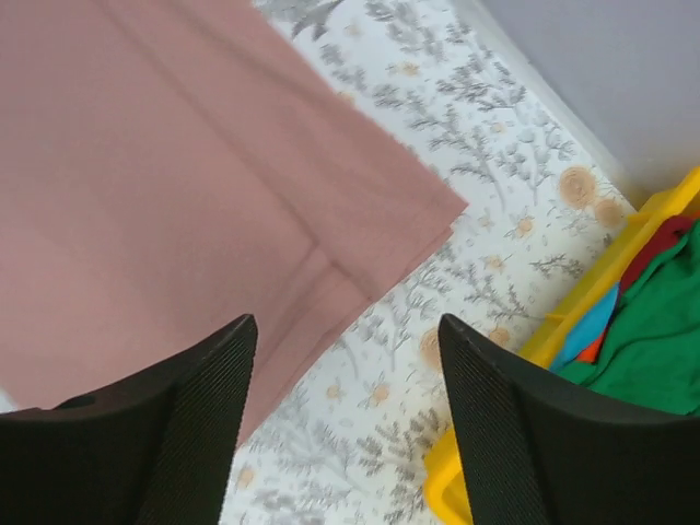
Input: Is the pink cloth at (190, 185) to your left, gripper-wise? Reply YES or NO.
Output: YES
